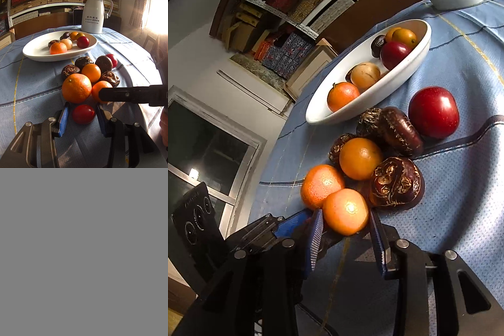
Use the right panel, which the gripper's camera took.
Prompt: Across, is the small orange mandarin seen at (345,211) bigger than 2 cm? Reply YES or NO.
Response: YES

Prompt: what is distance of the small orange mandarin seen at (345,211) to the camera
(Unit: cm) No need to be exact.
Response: Approximately 11 cm

